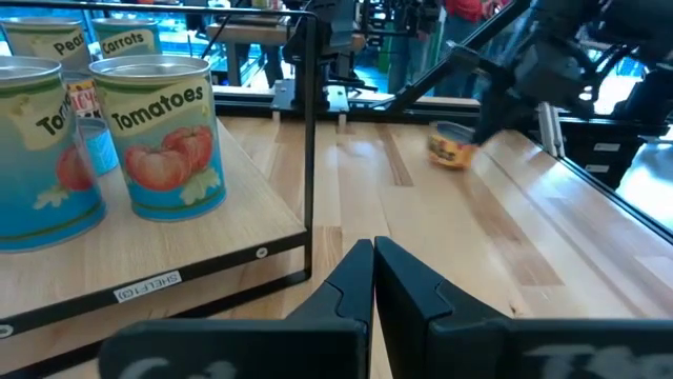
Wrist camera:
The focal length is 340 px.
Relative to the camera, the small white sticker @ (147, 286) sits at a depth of 7.6 inches.
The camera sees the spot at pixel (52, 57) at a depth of 13.9 inches.
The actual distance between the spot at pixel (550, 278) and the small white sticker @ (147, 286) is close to 11.6 inches.
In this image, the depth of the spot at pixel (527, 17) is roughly 14.8 inches.
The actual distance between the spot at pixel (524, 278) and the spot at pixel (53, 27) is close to 20.2 inches.
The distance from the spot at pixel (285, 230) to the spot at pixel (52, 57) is 13.1 inches.
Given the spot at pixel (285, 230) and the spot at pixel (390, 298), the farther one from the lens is the spot at pixel (285, 230).
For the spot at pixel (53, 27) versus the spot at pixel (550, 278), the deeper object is the spot at pixel (53, 27).
